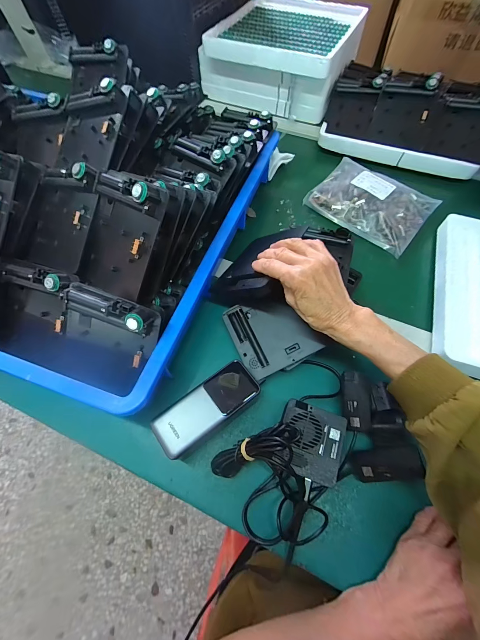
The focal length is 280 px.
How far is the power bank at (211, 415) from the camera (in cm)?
34.6
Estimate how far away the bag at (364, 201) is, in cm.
52.2
